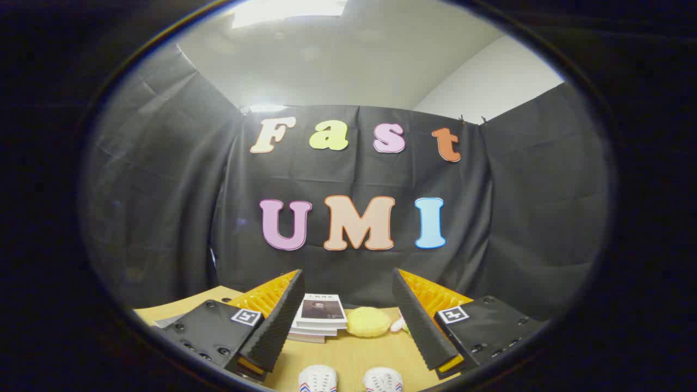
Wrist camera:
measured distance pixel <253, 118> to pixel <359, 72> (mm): 1595
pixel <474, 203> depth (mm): 875
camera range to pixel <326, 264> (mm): 908
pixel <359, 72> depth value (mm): 1720
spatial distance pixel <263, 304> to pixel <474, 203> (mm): 1104
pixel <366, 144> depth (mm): 1031
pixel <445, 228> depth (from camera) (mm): 903
